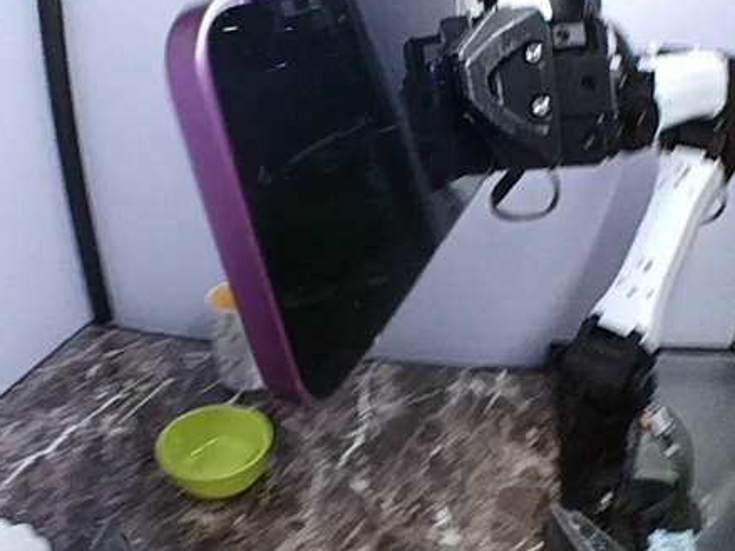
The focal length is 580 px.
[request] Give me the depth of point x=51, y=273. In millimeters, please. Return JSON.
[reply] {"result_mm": 808}
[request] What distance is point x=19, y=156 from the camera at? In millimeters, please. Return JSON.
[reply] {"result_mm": 721}
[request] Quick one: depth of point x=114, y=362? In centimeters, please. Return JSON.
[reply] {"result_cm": 75.5}
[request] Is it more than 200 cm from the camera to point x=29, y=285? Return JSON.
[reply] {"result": false}
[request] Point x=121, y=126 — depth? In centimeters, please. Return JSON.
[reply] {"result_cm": 79.0}
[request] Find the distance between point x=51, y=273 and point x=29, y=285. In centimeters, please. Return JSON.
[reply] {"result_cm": 5.3}
